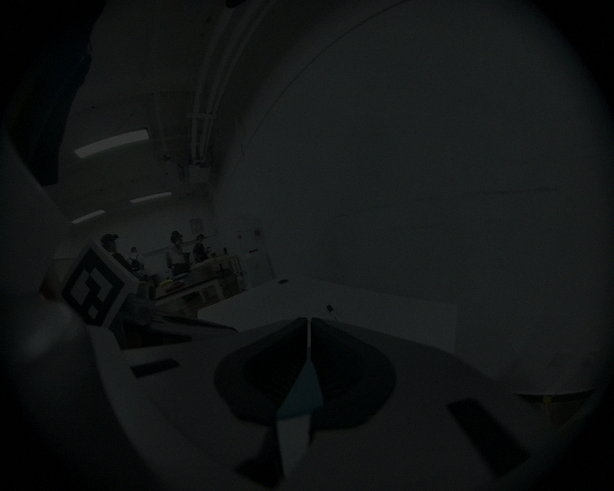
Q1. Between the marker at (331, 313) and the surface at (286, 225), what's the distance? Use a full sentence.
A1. Between the marker at (331, 313) and the surface at (286, 225), the distance is 37 inches.

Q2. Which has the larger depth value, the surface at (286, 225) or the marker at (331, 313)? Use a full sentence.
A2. In terms of distance to the camera, between the surface at (286, 225) and the marker at (331, 313) the larger belongs to the surface at (286, 225).

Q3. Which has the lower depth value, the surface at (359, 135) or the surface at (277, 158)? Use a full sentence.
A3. Looking at the surface at (359, 135) and the surface at (277, 158), what sits nearer the lens is the surface at (359, 135).

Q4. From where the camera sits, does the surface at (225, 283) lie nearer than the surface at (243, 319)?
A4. nope

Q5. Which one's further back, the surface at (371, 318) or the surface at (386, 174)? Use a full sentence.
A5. Of the pair the surface at (371, 318) and the surface at (386, 174), the one farther out is the surface at (386, 174).

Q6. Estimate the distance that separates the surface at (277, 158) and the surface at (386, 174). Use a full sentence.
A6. Measured in 3D, the distance from the surface at (277, 158) to the surface at (386, 174) is 36 inches.

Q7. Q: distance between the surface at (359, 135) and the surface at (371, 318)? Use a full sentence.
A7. The distance of the surface at (359, 135) from the surface at (371, 318) is about 30 inches.

